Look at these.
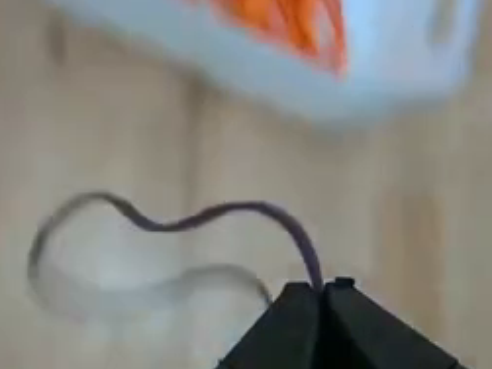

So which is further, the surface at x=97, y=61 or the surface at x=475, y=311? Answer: surface at x=475, y=311
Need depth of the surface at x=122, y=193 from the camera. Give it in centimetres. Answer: 28.5
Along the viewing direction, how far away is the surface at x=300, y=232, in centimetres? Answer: 31.3
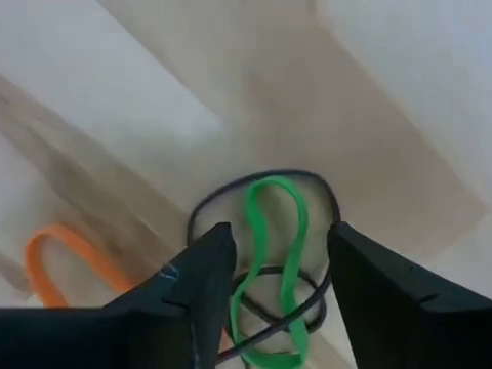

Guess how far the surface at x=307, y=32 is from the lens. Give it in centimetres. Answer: 10.4
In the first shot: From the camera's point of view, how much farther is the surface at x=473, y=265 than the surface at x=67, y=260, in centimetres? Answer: 7.8
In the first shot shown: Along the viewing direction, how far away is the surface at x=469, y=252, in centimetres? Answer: 34.9
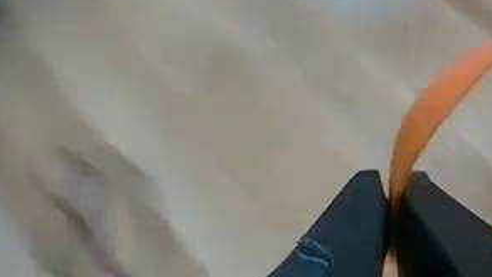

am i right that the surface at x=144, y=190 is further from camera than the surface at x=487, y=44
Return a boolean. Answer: True
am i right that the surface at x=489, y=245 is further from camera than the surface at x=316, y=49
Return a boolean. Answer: False
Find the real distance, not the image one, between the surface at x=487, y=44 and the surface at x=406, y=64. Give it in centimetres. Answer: 3.8
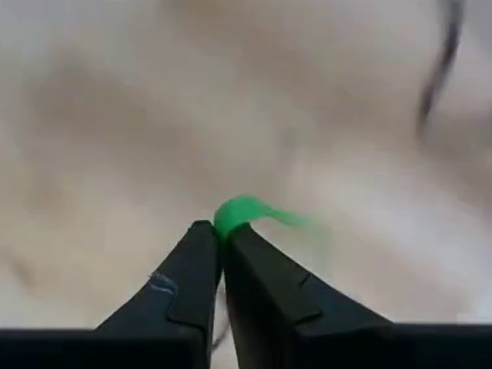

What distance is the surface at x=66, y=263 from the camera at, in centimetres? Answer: 16.9
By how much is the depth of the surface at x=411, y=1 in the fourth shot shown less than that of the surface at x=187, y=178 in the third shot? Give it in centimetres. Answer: 13.3
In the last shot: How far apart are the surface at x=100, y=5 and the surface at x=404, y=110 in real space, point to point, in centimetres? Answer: 12.0
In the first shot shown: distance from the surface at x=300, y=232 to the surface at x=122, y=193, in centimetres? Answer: 8.9
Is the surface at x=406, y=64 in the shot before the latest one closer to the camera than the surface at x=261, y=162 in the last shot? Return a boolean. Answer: False
